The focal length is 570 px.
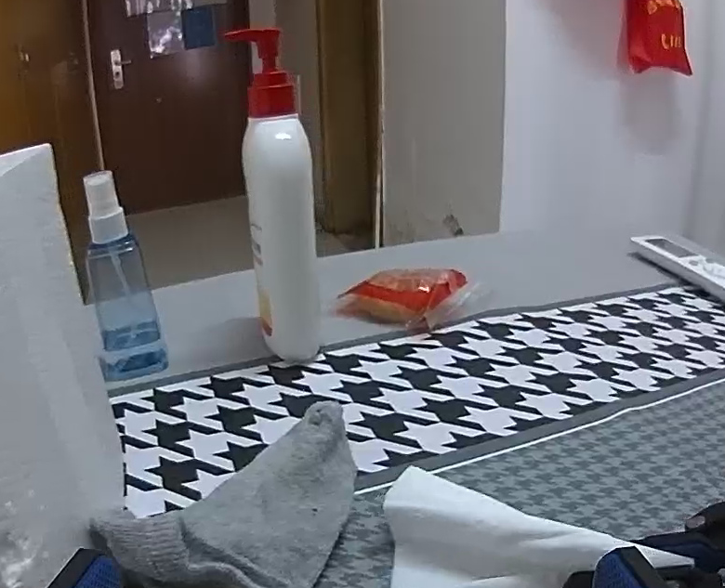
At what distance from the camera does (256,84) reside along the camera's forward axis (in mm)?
307

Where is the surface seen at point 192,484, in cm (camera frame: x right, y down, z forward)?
(-8.0, 8.8, 25.0)

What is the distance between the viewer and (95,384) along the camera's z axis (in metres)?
0.23

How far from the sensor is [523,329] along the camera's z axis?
0.38 meters

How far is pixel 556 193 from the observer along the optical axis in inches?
58.15

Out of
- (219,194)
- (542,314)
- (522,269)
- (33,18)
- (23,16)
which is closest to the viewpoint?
(542,314)

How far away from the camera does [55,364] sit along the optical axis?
0.568 ft

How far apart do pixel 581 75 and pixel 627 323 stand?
120.4cm

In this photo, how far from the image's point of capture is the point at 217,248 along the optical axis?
2873 mm

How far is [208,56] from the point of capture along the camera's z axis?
11.215 feet

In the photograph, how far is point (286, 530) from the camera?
204 mm

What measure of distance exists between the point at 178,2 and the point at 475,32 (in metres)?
2.63

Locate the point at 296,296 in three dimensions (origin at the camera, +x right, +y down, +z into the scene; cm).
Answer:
(-3.8, 0.1, 33.1)

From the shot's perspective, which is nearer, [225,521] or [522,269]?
[225,521]

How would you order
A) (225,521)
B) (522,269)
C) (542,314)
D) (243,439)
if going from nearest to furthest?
(225,521)
(243,439)
(542,314)
(522,269)

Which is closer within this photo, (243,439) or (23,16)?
(243,439)

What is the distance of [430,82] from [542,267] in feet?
4.45

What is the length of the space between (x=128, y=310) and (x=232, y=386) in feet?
0.27

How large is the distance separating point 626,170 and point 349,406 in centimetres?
150.1

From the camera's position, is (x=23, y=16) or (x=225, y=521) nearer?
(x=225, y=521)

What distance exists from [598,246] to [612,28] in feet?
3.69

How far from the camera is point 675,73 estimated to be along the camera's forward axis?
144.3cm

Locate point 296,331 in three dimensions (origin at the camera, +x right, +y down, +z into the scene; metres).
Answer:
(-0.039, 0.022, 0.338)
